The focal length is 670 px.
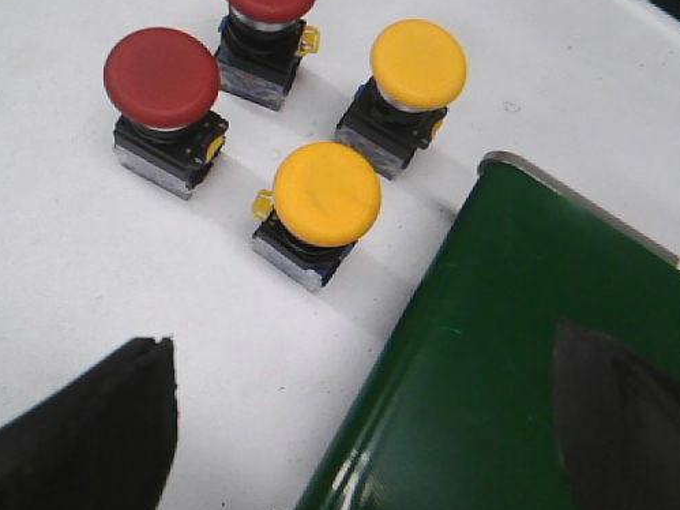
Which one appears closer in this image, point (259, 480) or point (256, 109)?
point (259, 480)

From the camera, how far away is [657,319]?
9.62 inches

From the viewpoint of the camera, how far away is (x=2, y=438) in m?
0.079

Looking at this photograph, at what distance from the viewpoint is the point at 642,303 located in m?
0.245

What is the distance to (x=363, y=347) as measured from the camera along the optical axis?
29.1cm

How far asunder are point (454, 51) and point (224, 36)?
0.099 metres

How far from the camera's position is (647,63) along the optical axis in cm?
36.6

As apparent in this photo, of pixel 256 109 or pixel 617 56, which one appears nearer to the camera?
pixel 256 109

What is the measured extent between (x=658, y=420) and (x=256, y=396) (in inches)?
8.29

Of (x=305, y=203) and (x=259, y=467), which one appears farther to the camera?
(x=259, y=467)

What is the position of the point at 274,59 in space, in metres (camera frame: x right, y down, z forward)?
(-0.028, -0.083, 0.283)

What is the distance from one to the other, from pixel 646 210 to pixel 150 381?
0.302 m

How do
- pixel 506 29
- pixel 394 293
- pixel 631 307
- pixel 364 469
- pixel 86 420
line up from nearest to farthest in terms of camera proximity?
1. pixel 86 420
2. pixel 364 469
3. pixel 631 307
4. pixel 394 293
5. pixel 506 29

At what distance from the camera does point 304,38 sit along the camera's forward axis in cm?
28.8

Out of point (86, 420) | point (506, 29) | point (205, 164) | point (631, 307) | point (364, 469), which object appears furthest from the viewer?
point (506, 29)

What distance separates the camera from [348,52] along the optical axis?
1.088ft

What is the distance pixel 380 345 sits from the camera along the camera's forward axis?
0.959 ft

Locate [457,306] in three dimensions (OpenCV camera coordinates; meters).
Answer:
(0.041, 0.018, 0.232)

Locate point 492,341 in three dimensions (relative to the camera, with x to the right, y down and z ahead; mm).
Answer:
(53, 30, 231)

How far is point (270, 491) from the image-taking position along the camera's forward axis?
269mm

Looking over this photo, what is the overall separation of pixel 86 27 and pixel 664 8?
322mm

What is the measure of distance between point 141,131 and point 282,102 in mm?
83

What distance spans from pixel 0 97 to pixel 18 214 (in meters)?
0.055
